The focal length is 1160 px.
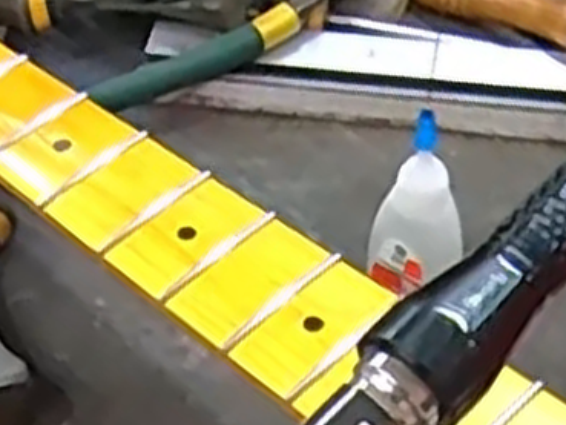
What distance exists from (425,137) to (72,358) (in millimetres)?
153

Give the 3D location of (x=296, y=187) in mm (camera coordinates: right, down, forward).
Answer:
(6, -10, 479)

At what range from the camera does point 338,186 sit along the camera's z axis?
1.580 ft

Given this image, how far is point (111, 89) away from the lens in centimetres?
48.1

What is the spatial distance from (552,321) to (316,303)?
12.9cm

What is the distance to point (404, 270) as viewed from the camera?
0.424 metres

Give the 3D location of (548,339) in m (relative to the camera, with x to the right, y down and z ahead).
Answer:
(0.096, 0.046, 0.419)

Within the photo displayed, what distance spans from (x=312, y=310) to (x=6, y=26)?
9.88 inches

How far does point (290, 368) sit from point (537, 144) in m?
0.215

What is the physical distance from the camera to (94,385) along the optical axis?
1.366 ft

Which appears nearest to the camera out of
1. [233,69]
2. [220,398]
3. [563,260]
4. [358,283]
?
[563,260]

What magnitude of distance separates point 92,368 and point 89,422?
24 millimetres

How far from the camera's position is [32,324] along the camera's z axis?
1.450ft

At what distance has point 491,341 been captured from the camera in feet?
0.434

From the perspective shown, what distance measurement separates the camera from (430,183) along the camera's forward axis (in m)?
0.401

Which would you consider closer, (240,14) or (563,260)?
(563,260)

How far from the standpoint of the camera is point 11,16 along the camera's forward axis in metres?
0.506

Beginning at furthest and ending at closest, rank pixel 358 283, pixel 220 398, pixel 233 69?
pixel 233 69, pixel 220 398, pixel 358 283

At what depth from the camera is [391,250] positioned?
0.420 meters

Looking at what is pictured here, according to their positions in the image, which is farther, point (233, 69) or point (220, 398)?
point (233, 69)

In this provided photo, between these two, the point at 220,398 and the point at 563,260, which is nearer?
the point at 563,260

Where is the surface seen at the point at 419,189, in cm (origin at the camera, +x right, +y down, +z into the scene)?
(4.7, -0.8, 40.3)
